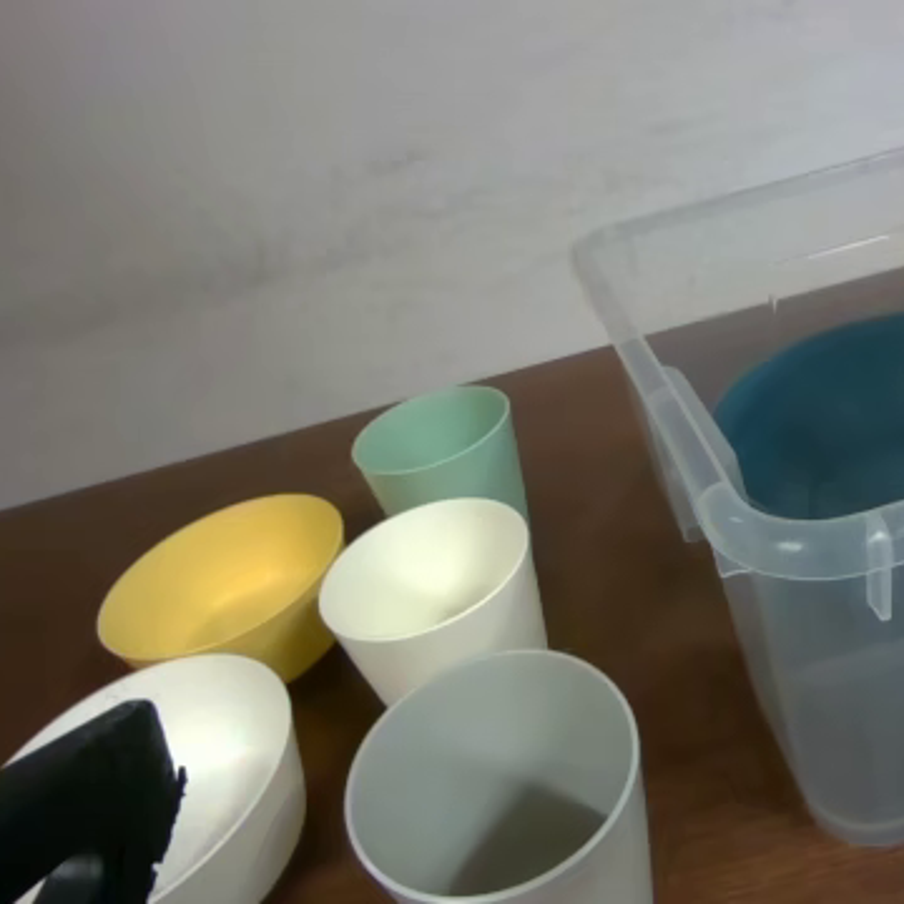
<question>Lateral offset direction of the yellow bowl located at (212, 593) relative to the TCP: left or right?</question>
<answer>From what I can see, left.</answer>
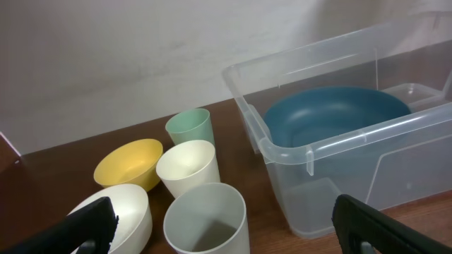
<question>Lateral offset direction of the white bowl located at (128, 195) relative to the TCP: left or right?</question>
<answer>From what I can see, left.</answer>
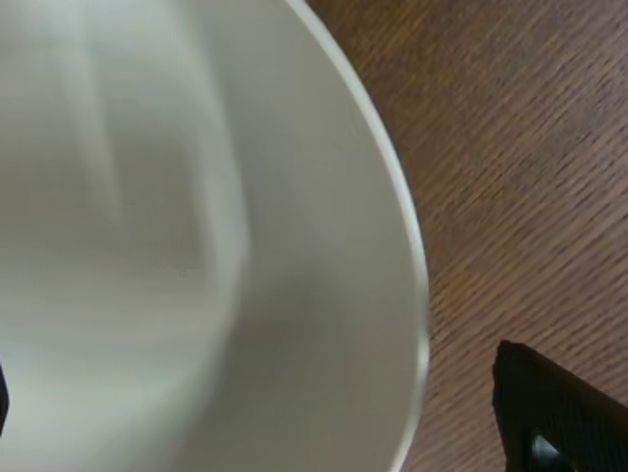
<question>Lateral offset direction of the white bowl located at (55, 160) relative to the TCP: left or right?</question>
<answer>From what I can see, left.</answer>
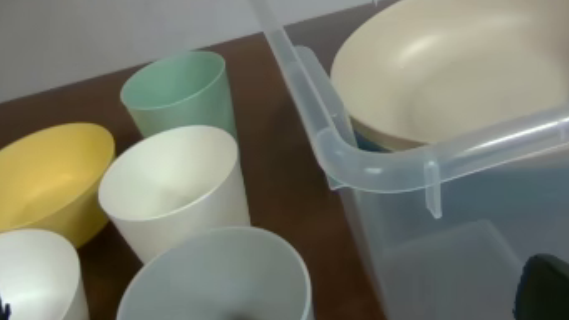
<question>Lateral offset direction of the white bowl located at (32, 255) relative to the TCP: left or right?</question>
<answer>From what I can see, left.</answer>
